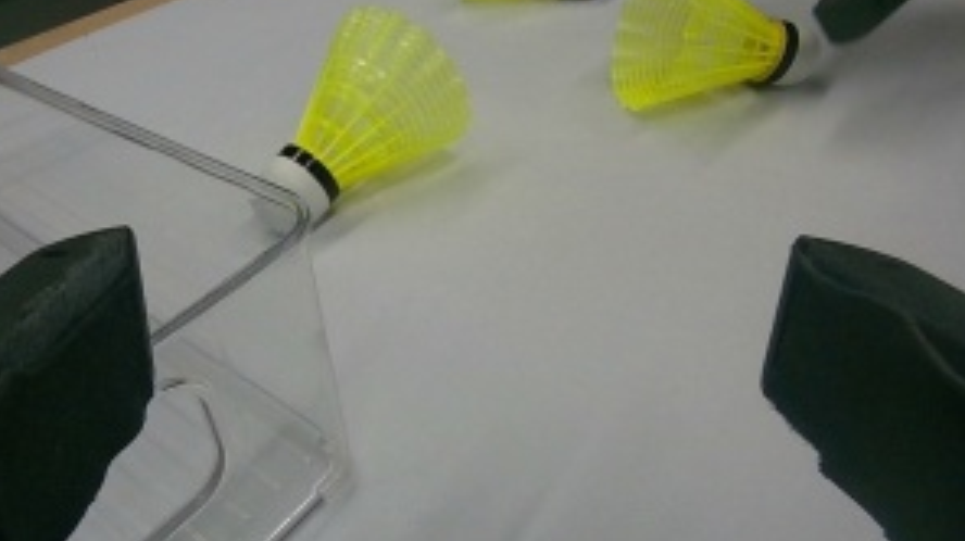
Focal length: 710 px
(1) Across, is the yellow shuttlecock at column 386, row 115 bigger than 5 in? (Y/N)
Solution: N
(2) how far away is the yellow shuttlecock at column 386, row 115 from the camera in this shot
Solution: Around 25.7 cm.
